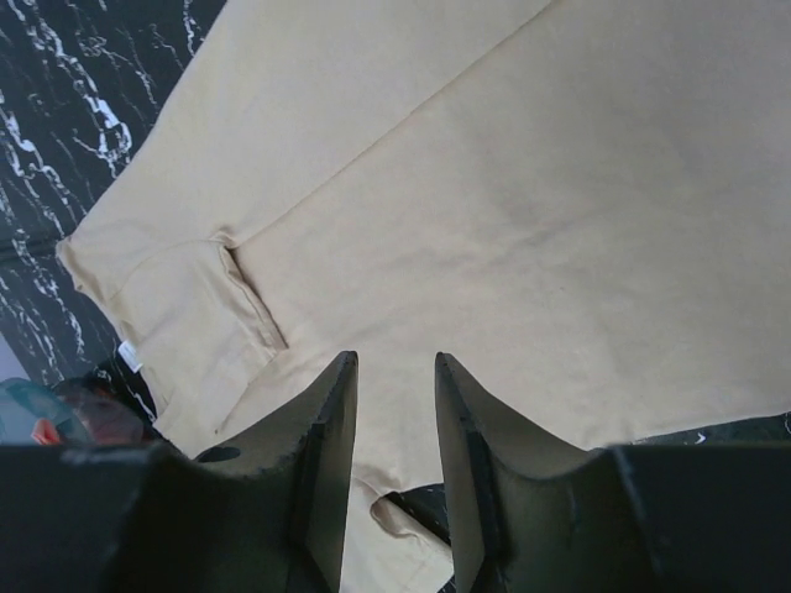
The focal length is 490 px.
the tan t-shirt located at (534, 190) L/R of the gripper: right
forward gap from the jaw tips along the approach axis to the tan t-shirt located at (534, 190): 4.5 inches
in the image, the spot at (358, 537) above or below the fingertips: below
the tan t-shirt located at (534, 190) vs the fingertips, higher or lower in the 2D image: higher
